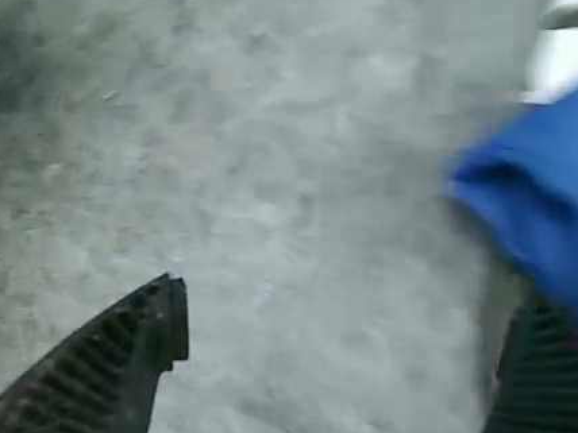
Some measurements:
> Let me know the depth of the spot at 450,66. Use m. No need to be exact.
approximately 0.19 m
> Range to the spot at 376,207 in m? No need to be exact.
approximately 0.20 m
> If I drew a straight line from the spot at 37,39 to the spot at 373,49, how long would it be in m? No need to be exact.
approximately 0.10 m
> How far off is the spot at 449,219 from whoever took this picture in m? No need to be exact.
approximately 0.20 m
